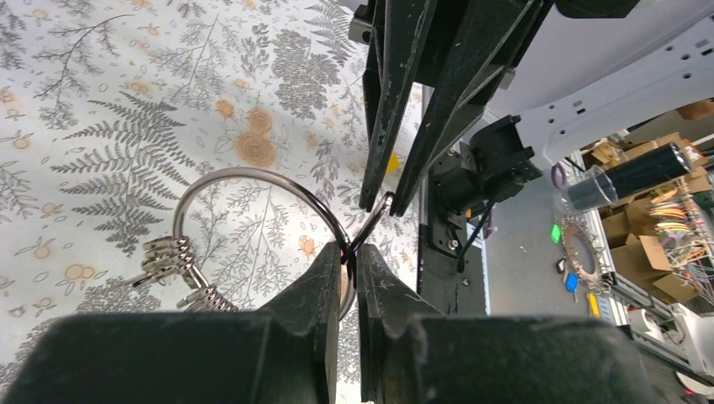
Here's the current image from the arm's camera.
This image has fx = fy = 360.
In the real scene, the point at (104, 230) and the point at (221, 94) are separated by 0.19 m, point to point.
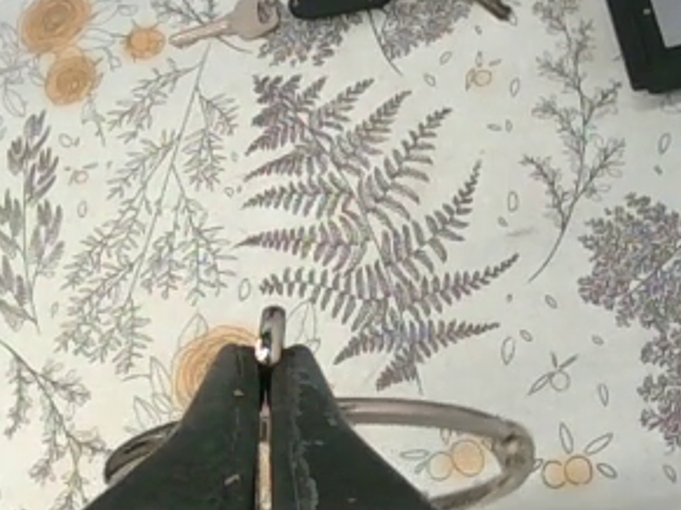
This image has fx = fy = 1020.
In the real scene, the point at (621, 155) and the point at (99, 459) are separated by 0.23 m, point to point.
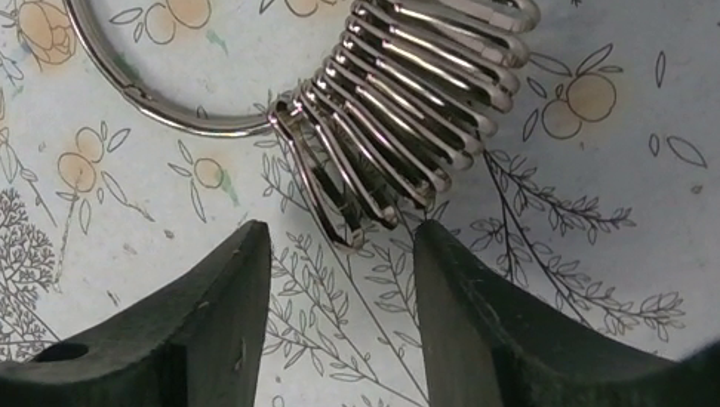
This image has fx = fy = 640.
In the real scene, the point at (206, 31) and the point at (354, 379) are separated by 0.10 m, point to point.
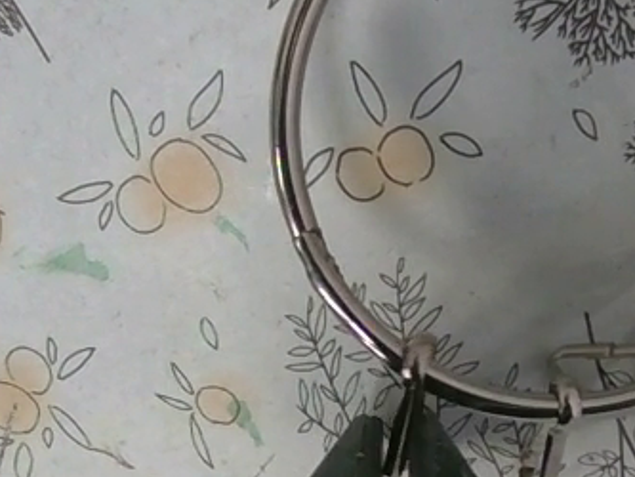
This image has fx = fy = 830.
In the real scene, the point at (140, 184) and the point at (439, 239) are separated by 0.05 m, point to point.
